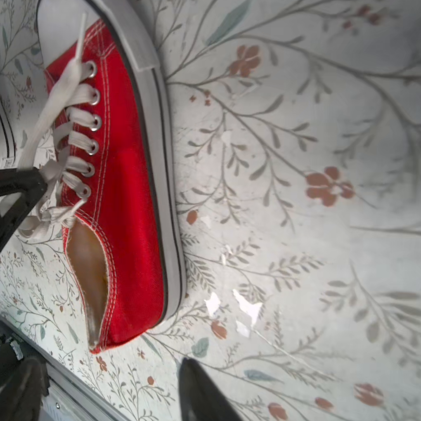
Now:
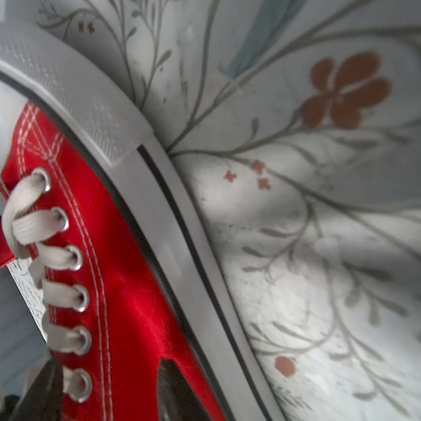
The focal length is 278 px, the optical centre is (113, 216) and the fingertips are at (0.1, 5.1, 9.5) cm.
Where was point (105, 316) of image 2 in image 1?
[105, 161]
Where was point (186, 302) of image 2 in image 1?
[154, 167]
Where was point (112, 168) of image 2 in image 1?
[137, 72]
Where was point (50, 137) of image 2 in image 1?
[106, 43]
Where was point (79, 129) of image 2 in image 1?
[126, 44]
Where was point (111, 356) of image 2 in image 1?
[105, 182]
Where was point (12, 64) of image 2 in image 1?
out of view
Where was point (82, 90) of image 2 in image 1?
[131, 26]
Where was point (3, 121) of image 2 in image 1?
[76, 25]
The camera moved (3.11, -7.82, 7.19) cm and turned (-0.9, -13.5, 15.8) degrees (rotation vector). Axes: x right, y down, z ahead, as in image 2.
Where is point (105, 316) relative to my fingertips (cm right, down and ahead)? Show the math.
Match in image 1: (105, 161)
Lens distortion: small, but non-square pixels can throw off triangulation
Depth by eye ≈ 10.7 cm
Right of the camera ≈ -0.3 cm
Down from the camera ≈ 3.6 cm
From the fingertips = (right, down, depth) - fingertips = (-0.3, 3.6, 10.7) - (0.1, 5.1, 9.5) = (-0.4, -1.5, 1.2) cm
Between the fingers? no
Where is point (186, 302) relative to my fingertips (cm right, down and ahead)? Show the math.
Match in image 1: (154, 167)
Lens distortion: small
Corrected for the turn = (154, 167) rotated by (0.9, 13.5, -15.8) degrees = (207, 140)
Parallax in y = 140 - 302 = -162 px
Pixels from centre = 140 - 216 = -76 px
Depth = (focal length · move down - pixels from centre · move ahead) / parallax = (278 · (-7.82) - (-76) · 7.19) / (-162) = (-2173.96 - (-546.44)) / (-162) = -1627.52 / (-162) = 10.0 cm
Right of the camera ≈ 2.6 cm
Down from the camera ≈ 2.9 cm
From the fingertips = (right, down, depth) - fingertips = (2.6, 2.9, 10.0) - (0.1, 5.1, 9.5) = (2.5, -2.2, 0.5) cm
Between the fingers? maybe
